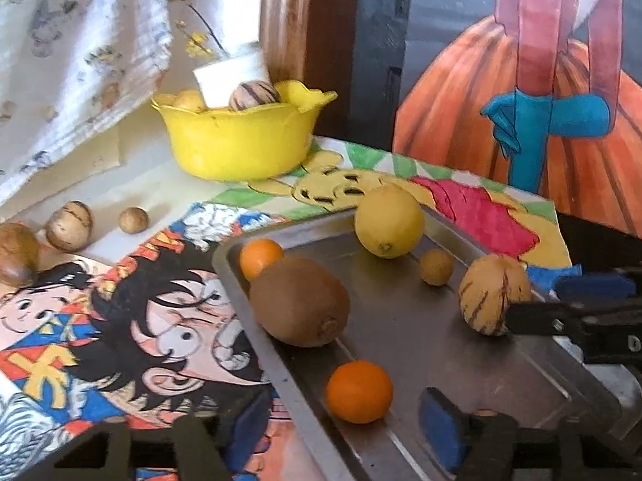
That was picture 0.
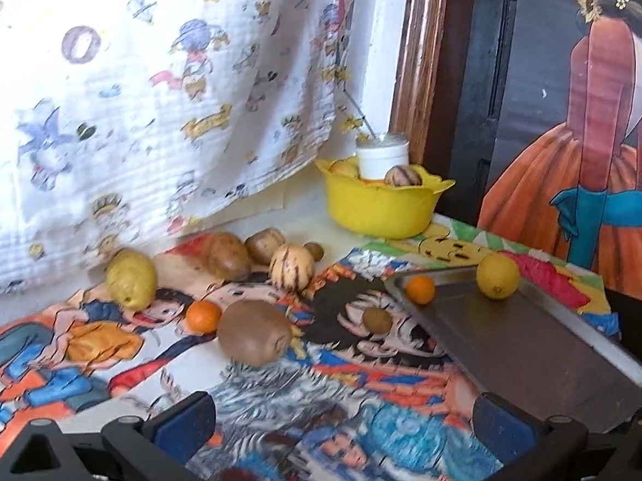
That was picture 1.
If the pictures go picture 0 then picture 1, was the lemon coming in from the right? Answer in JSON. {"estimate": "no"}
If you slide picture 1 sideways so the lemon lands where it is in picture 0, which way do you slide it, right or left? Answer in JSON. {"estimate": "left"}
